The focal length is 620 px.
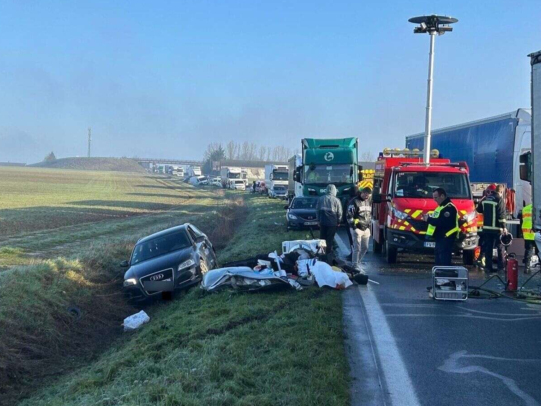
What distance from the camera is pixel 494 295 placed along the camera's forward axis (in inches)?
430

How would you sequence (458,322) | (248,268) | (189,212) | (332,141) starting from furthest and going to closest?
(189,212)
(332,141)
(248,268)
(458,322)

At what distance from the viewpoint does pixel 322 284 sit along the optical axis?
11.4 meters

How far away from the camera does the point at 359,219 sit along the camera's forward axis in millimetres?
13617

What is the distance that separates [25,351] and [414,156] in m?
17.6

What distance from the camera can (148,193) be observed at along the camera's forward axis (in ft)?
231

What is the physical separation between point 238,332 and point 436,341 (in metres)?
2.56

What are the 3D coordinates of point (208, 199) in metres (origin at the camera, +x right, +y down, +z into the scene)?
(-5.85, -0.34, 58.37)

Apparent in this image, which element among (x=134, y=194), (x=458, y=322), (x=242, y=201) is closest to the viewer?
(x=458, y=322)

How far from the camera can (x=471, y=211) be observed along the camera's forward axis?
562 inches

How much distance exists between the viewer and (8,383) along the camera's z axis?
867 centimetres

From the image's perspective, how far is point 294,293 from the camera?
35.6 ft

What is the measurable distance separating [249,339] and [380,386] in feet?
6.67

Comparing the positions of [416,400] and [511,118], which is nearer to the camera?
[416,400]

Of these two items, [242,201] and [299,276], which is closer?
[299,276]

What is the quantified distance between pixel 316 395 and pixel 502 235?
378 inches

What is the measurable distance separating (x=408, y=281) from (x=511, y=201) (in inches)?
249

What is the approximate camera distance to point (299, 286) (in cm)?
1113

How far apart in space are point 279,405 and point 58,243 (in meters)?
18.7

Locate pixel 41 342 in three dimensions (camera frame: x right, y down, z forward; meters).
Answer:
(-3.87, 2.35, 10.36)

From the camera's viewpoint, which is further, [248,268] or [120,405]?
[248,268]

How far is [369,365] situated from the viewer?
22.7 ft

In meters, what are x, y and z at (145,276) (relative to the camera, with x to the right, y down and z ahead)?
(-2.64, 1.56, 13.01)
